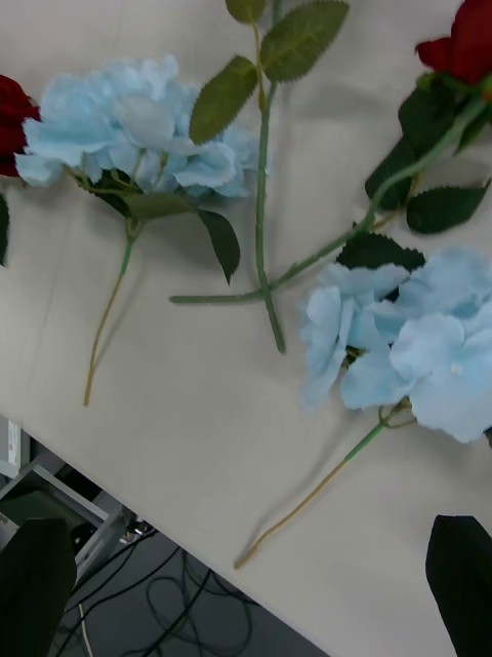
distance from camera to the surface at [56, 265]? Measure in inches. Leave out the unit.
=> 14.8
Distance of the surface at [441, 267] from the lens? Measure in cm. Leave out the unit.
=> 20.1
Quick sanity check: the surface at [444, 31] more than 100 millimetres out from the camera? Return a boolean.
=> true
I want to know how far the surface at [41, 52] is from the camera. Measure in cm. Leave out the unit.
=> 34.6
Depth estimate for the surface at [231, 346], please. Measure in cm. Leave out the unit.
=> 32.1
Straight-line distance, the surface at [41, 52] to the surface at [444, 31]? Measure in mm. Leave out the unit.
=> 320
